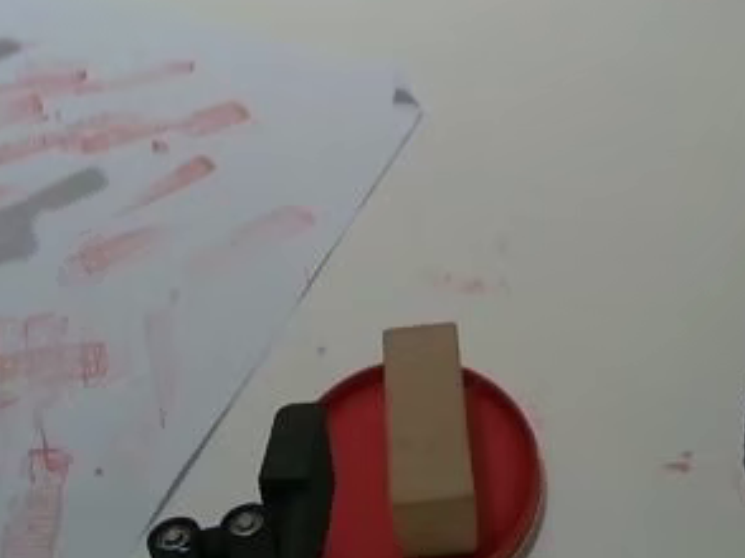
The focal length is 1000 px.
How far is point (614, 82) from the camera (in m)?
0.37
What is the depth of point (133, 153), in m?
0.34
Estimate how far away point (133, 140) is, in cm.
34.6
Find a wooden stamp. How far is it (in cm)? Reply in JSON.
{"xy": [426, 432], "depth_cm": 22.5}
